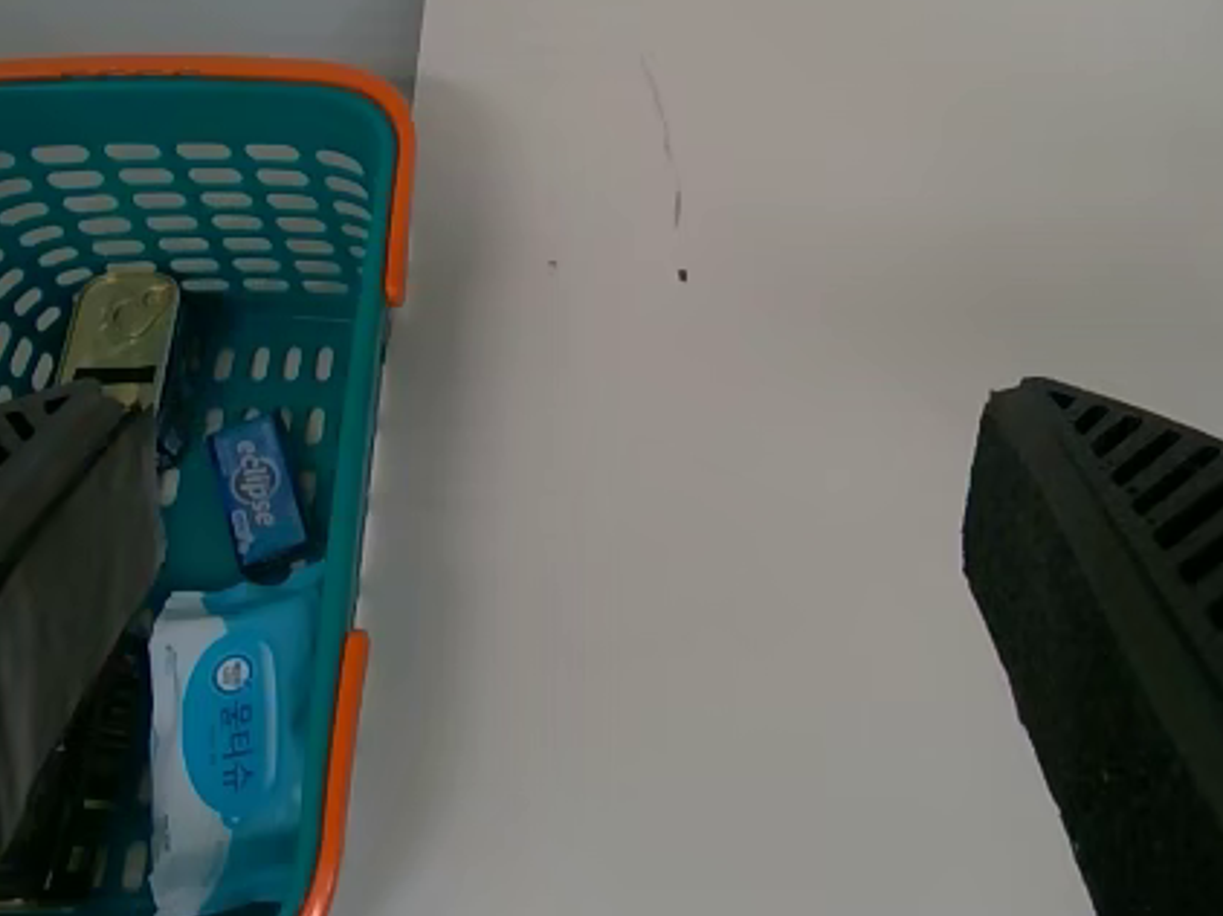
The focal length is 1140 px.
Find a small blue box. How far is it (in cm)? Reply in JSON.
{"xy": [256, 494], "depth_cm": 57.1}
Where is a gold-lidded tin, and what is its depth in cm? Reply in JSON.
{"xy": [128, 323], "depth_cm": 58.8}
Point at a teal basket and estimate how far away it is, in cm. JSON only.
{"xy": [355, 476], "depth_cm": 40.6}
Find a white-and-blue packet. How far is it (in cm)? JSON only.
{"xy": [227, 749], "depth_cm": 48.7}
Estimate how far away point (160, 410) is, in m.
0.571
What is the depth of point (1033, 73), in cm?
55.3
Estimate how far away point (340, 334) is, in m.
0.631
